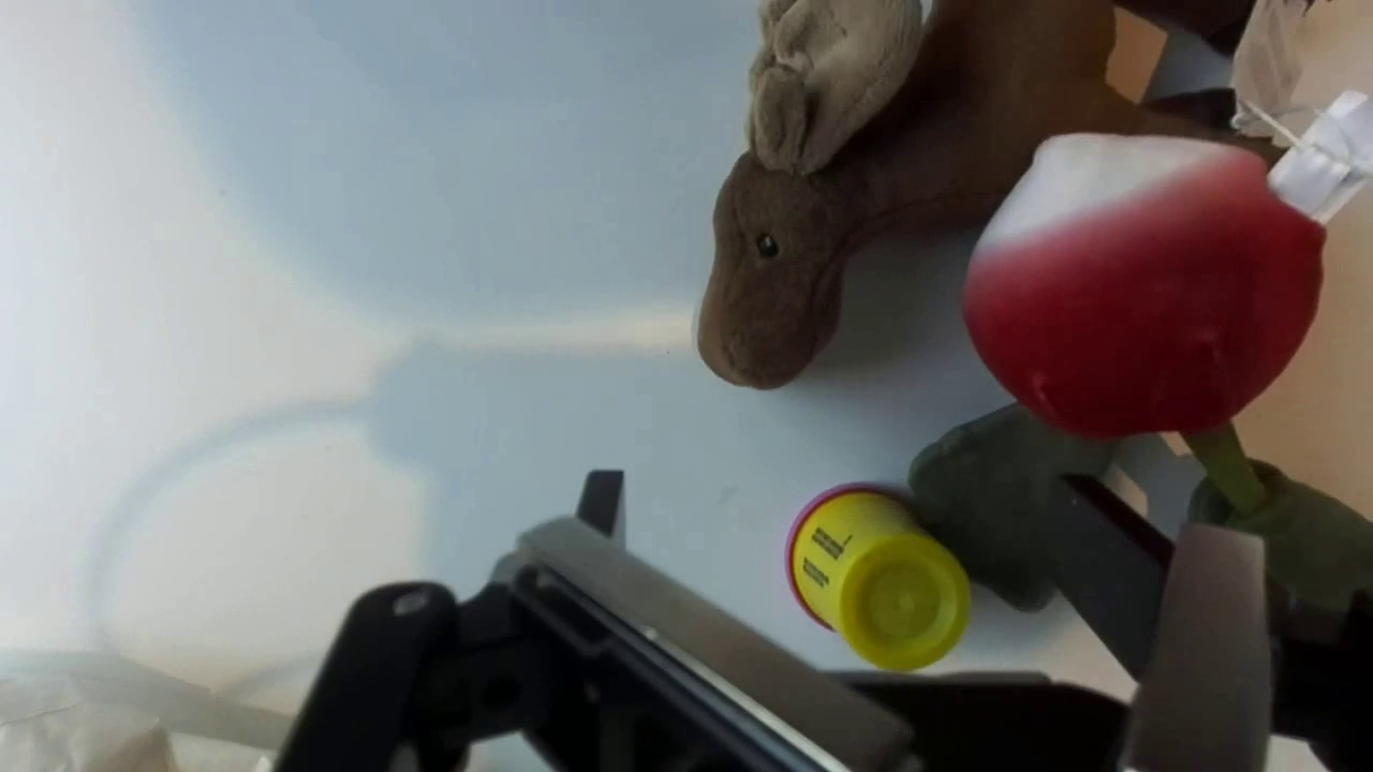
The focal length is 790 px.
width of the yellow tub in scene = 3.8 centimetres
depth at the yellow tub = 21.8 centimetres
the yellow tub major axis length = 6.6 centimetres
